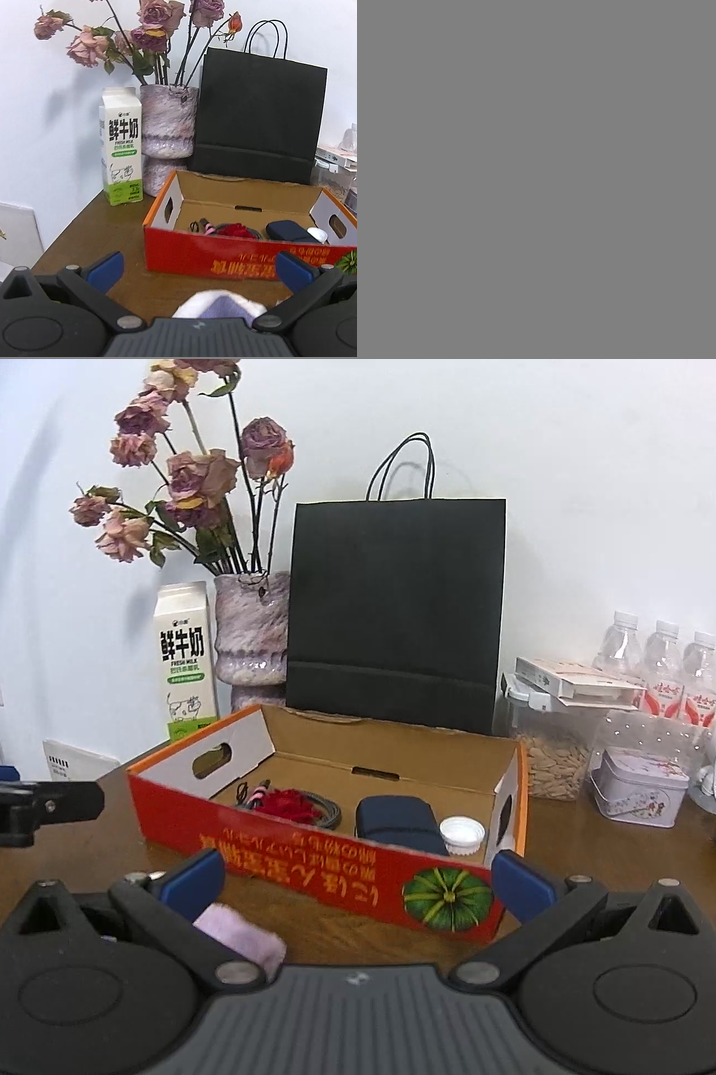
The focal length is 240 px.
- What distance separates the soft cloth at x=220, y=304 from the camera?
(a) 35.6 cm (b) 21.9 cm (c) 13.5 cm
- (b)
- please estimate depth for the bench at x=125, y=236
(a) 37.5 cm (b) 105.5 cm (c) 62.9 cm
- (a)
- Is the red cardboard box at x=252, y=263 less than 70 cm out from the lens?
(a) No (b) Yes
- (b)
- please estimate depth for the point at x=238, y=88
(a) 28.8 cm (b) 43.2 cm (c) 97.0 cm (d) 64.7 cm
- (b)
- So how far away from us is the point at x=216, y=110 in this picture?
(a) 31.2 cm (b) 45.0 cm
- (b)
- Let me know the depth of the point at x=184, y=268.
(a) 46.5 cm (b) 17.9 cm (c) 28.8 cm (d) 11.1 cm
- (c)
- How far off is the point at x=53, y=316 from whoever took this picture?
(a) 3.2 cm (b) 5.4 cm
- (b)
